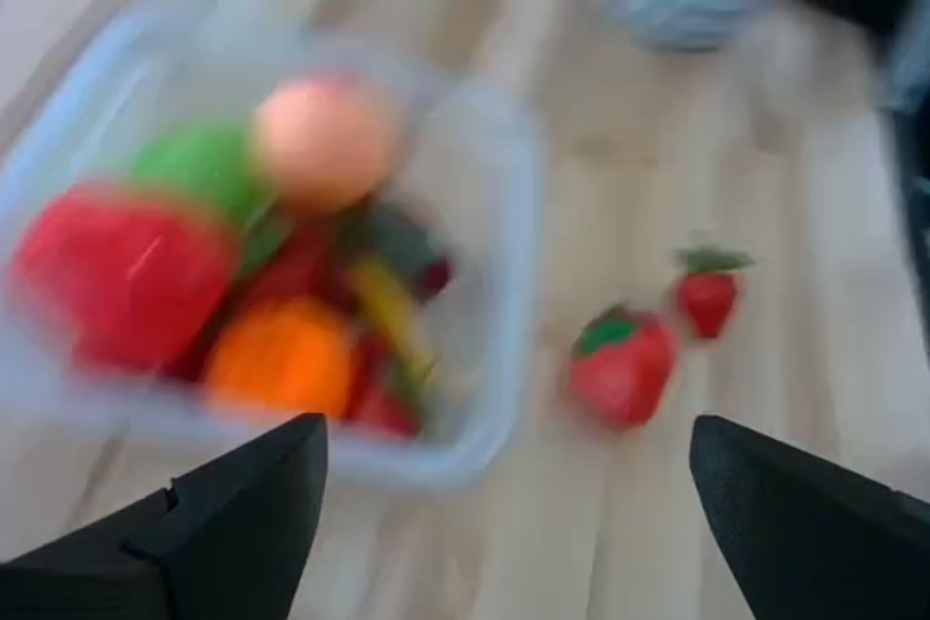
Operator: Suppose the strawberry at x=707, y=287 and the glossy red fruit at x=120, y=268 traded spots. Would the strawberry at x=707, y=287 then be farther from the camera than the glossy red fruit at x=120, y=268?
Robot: no
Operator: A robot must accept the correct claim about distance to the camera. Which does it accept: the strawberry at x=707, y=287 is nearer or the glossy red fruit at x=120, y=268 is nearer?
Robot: the glossy red fruit is nearer
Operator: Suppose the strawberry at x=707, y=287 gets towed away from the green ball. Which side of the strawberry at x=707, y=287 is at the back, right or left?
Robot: left
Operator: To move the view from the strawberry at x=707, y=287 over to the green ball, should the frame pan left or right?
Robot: left
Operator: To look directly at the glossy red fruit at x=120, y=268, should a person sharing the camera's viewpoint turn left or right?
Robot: left
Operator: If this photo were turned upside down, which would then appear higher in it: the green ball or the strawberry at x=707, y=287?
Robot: the strawberry
